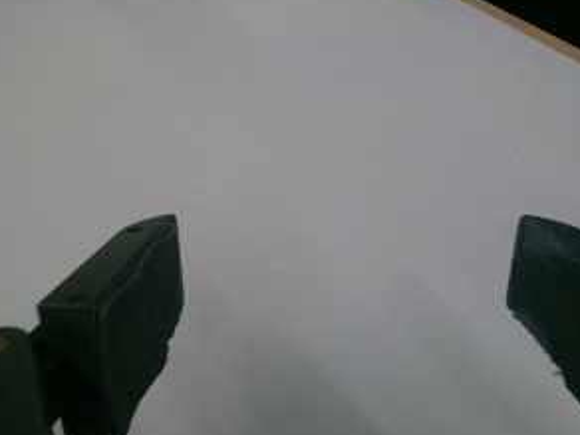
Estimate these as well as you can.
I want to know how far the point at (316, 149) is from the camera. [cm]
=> It's about 20.5 cm away.
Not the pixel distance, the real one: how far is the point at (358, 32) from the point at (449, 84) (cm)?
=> The distance is about 7.6 cm.
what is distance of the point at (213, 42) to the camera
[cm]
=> 25.8 cm from the camera.
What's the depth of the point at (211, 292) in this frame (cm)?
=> 14.5 cm from the camera.
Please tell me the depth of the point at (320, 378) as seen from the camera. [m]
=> Around 0.131 m.
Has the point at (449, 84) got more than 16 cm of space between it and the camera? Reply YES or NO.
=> YES
